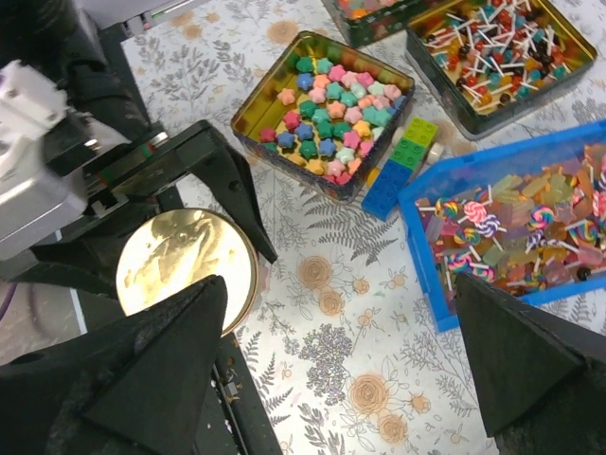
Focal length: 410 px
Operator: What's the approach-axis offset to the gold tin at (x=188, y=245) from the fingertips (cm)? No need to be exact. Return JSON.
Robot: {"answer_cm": 7}
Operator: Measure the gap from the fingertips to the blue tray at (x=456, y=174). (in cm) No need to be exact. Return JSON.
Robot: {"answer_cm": 29}
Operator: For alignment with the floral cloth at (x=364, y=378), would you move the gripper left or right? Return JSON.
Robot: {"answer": "right"}
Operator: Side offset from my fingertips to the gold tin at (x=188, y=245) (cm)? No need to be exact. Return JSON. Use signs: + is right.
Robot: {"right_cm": -9}
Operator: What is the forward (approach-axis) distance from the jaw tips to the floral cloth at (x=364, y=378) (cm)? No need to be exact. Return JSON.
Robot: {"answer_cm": 8}
